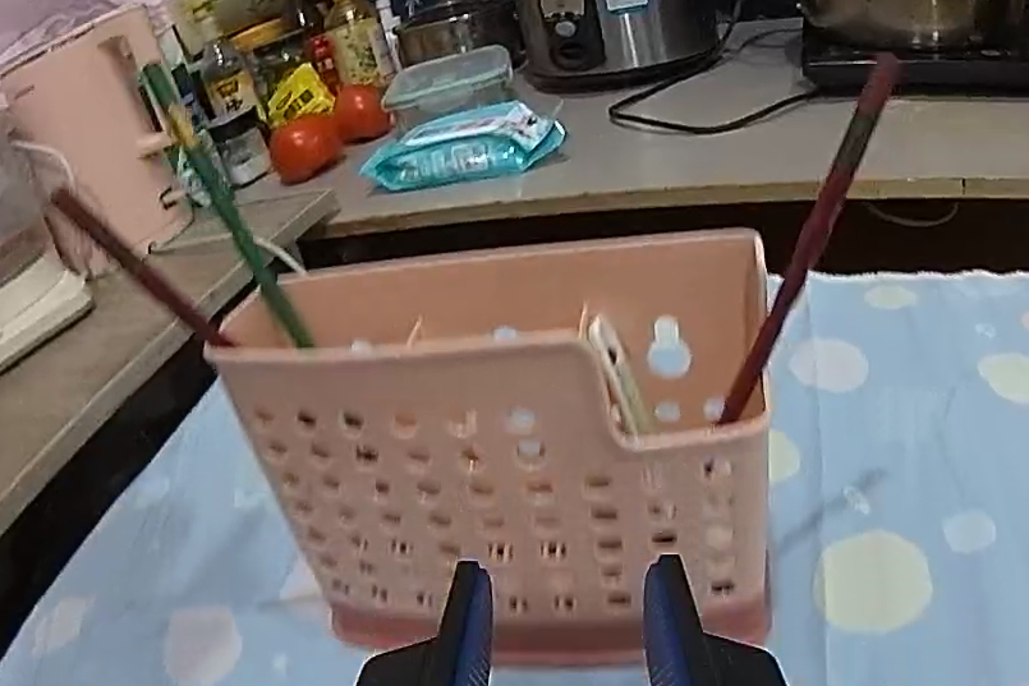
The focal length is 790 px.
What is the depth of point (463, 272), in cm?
28.2
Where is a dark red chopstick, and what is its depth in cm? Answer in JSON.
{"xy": [65, 203], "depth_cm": 21.1}
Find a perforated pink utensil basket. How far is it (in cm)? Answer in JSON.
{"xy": [442, 428], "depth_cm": 24.3}
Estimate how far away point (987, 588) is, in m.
0.280
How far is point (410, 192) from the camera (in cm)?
73.9
